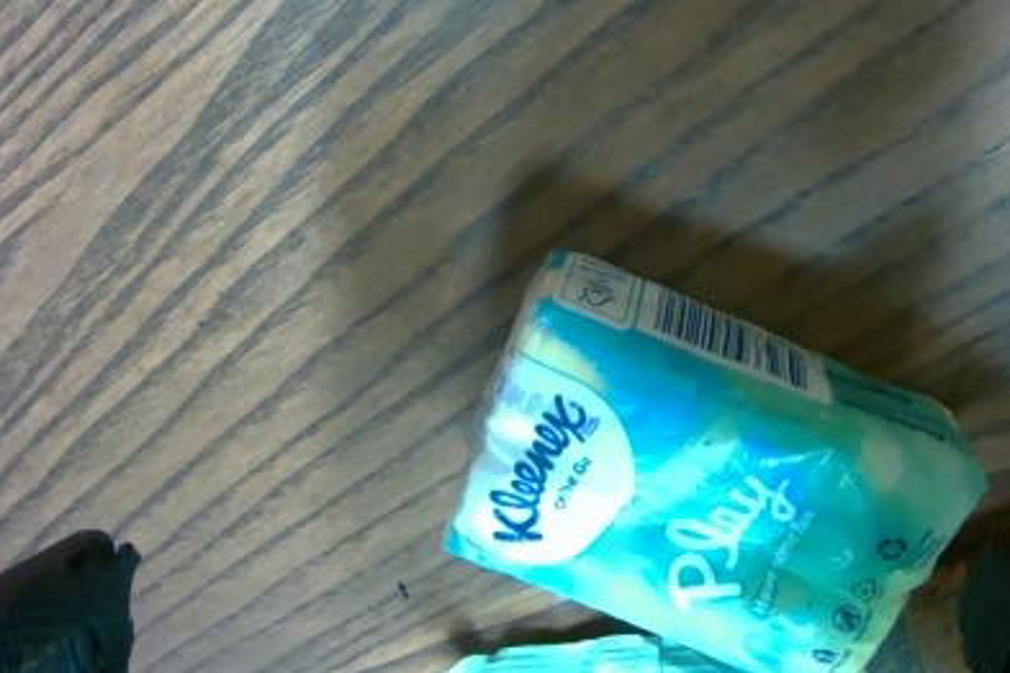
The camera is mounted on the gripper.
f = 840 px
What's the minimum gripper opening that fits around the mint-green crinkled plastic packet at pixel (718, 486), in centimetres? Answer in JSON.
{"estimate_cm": 7.3}
